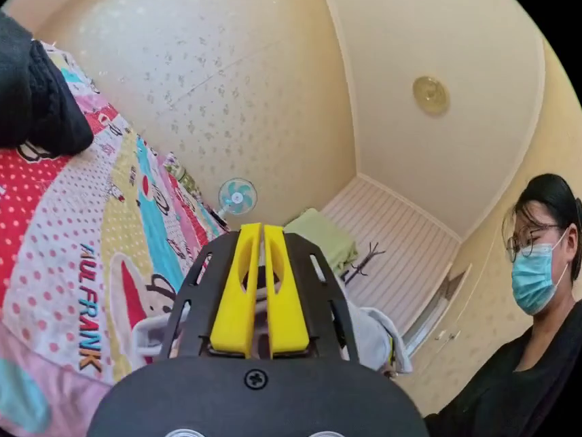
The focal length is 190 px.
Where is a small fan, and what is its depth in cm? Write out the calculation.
Pixel: (235, 195)
Edges: (219, 198), (256, 198)
Span in the image = 256 − 219 = 37 px
True span ≈ 43.5 cm
Depth = focal length × true span / span in the image = 190 × 43.5 / 37 = 223.4 cm
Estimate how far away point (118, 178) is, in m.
0.546
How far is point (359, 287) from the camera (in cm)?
289.1
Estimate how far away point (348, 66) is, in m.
2.111
